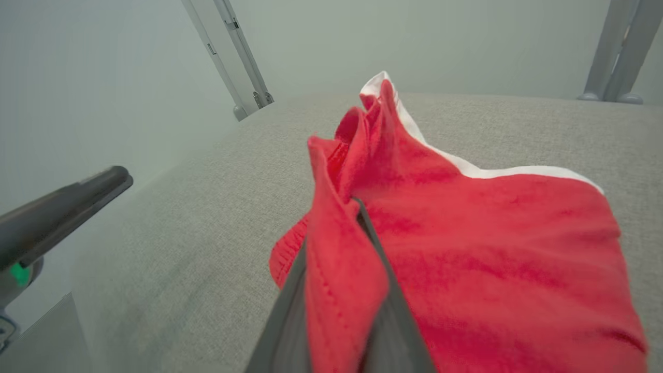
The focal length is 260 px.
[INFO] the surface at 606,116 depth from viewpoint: 23.8 cm.
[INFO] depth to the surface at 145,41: 70.8 cm.
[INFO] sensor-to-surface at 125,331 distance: 21.8 cm.
